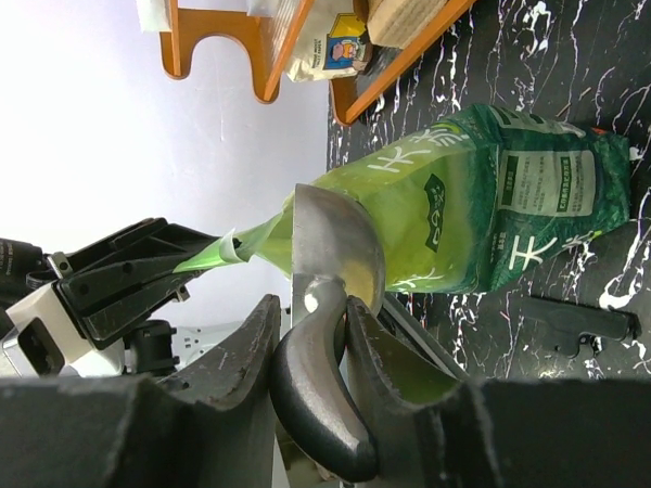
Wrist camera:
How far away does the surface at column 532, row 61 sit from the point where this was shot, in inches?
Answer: That's 14.6 in.
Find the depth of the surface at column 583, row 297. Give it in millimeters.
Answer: Depth: 348 mm.
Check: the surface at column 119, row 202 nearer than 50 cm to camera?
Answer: no
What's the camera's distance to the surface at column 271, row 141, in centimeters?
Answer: 89.4 cm from the camera.
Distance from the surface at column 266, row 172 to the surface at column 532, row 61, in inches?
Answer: The distance is about 24.7 in.
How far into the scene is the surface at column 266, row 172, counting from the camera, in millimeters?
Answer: The surface at column 266, row 172 sits about 918 mm away.
